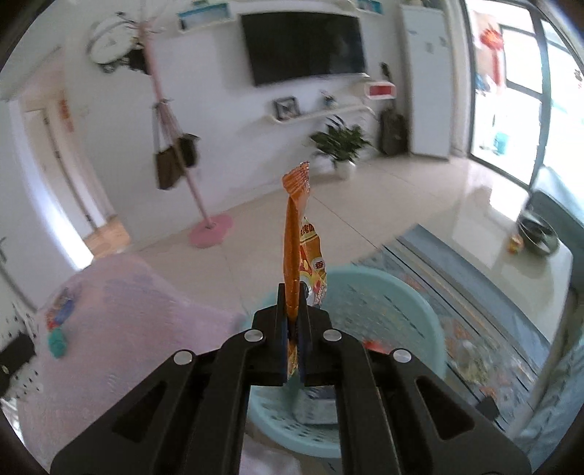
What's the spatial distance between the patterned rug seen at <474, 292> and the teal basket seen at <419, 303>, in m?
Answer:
It's about 0.43 m.
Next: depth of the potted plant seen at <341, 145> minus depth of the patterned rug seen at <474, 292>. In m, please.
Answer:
Estimated 1.19 m.
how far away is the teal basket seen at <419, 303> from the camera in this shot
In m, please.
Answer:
About 0.26 m.
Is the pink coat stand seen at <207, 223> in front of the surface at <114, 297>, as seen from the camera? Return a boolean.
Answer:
false
